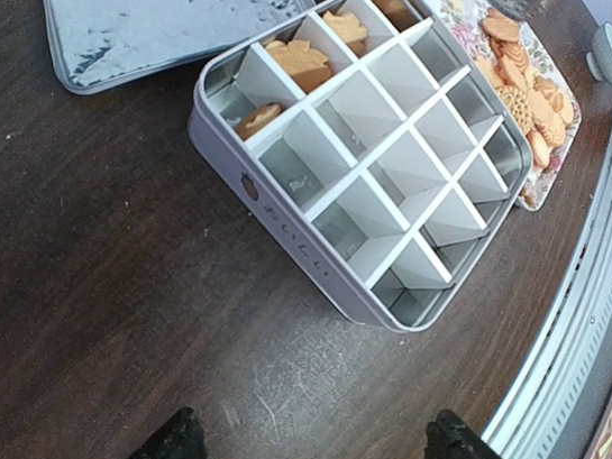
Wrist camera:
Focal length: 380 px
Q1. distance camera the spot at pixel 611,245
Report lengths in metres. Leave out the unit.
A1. 0.390

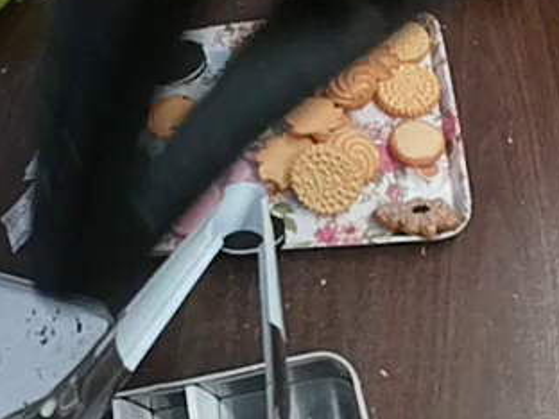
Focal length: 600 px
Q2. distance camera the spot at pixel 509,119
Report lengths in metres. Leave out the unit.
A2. 0.427

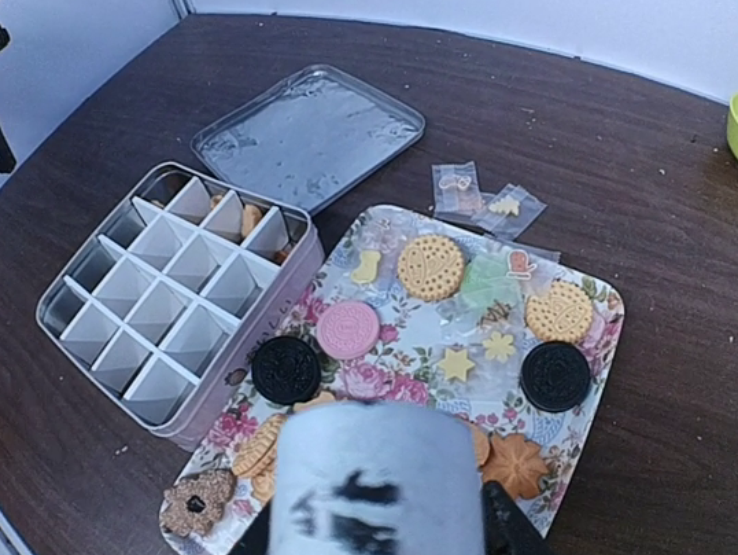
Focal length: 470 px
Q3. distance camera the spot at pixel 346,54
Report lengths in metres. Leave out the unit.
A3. 0.535

